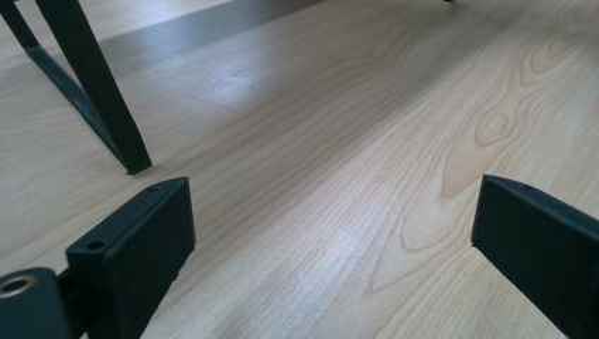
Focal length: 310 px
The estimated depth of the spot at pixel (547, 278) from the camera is 6.5 centimeters.
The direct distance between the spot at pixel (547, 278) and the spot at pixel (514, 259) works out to 0.8 centimeters.
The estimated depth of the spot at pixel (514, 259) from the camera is 7.3 centimeters.
